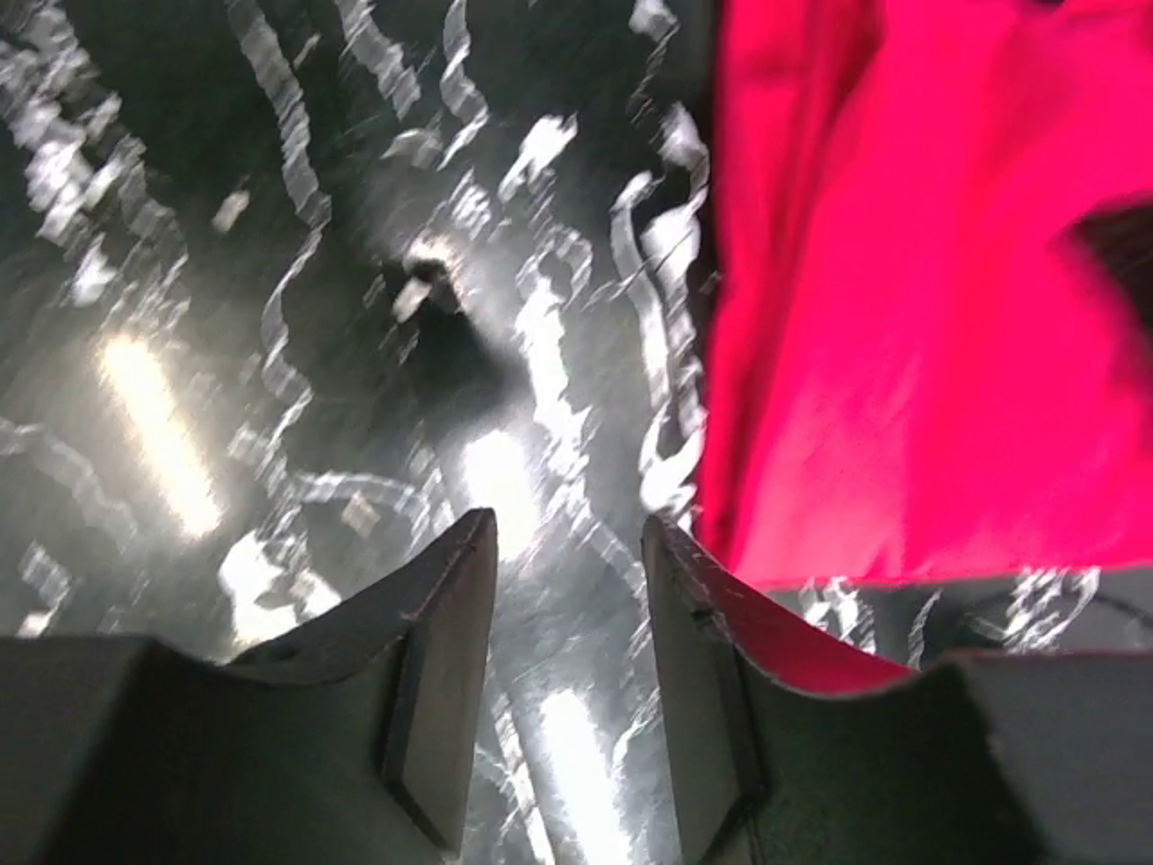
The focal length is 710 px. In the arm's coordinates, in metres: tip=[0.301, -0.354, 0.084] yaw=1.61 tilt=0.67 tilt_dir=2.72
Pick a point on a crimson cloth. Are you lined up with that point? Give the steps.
Crimson cloth: pixel (930, 377)
Where the gripper would land if lowered straight down: (496, 441)
Gap right in the picture ≈ 0.131 m
Gap up in the picture ≈ 0.019 m
Picture right, in the arm's axes = (cos(yaw), sin(yaw)) = (cos(1.61), sin(1.61)) = (-0.039, 0.999)
Picture up, in the arm's axes = (-sin(yaw), cos(yaw)) = (-0.999, -0.039)
Move = gap right × picture right + gap up × picture up = 0.131 × (-0.039, 0.999) + 0.019 × (-0.999, -0.039) = (-0.024, 0.130) m
Target = tip + move = (0.301, -0.354) + (-0.024, 0.130) = (0.277, -0.224) m
Length of the move = √((-0.024)² + 0.130²) = 0.132 m
Lined up (within 0.02 m)? 0.132 ≥ 0.02, so no
